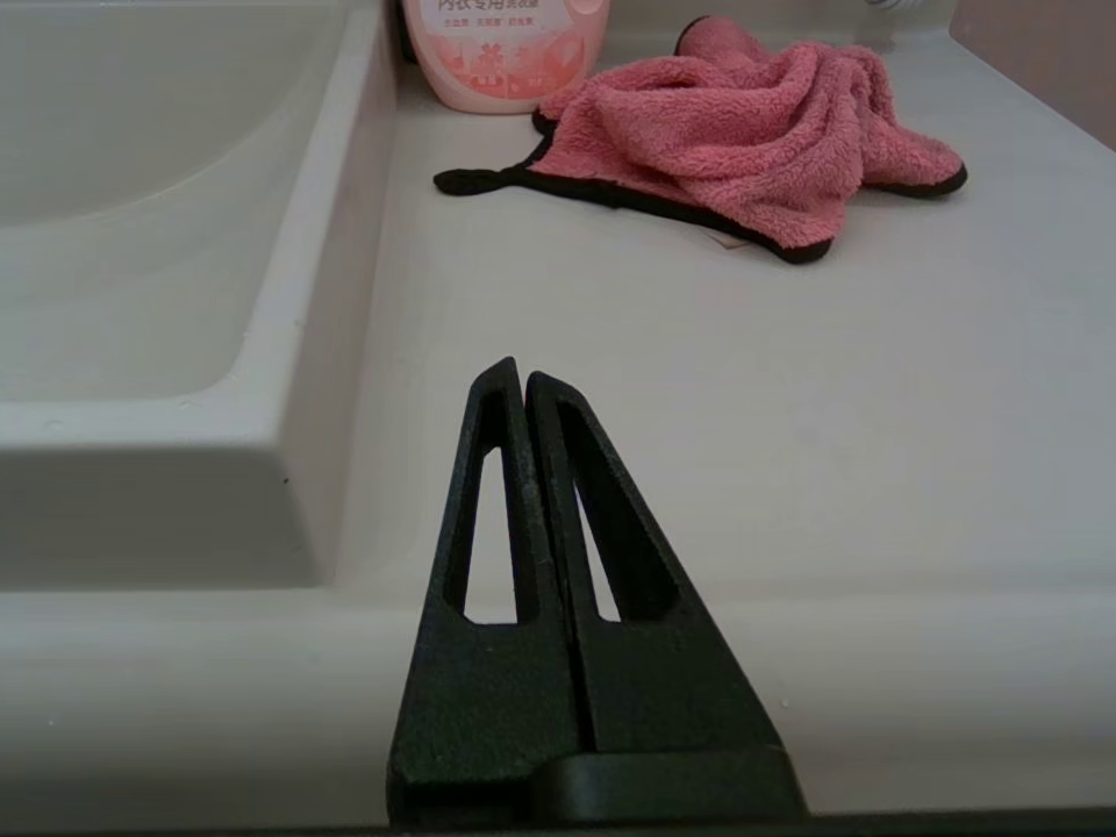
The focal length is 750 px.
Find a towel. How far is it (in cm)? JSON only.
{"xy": [738, 128], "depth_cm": 30.0}
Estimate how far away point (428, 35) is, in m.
0.385
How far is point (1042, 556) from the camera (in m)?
0.204
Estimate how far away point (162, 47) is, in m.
0.391
